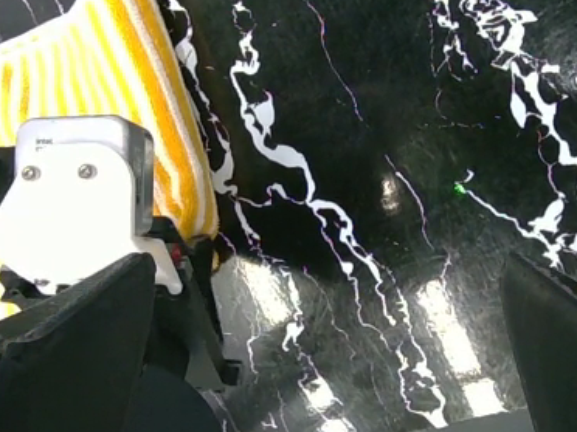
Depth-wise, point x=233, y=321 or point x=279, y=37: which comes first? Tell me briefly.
Point x=279, y=37, I think.
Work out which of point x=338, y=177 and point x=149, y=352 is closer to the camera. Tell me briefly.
Going with point x=149, y=352.
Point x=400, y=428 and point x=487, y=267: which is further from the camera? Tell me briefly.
Point x=400, y=428, I'd say.
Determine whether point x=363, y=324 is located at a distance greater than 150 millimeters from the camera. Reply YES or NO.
YES
